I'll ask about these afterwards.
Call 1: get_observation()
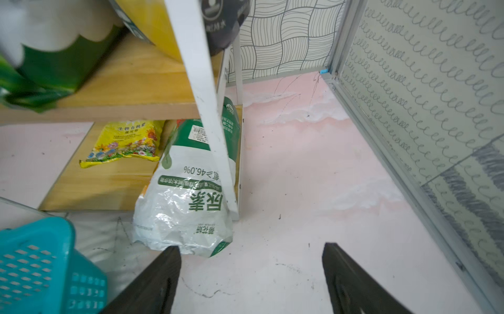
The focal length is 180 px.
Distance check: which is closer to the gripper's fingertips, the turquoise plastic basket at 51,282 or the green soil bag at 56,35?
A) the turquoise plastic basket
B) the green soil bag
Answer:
B)
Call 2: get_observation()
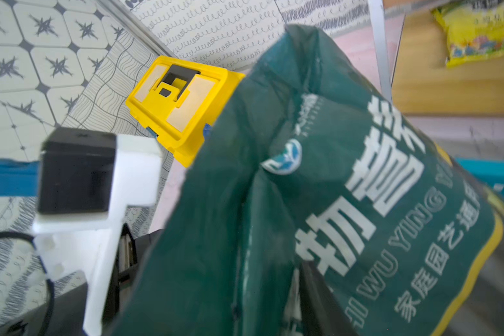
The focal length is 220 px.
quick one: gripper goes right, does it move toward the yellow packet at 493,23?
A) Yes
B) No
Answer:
A)
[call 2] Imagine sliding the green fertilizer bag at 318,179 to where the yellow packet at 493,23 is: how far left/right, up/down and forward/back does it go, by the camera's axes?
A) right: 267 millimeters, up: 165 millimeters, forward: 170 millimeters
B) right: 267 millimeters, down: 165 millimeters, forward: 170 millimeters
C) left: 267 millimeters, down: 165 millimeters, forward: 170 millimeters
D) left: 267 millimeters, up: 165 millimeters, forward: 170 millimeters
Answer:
A)
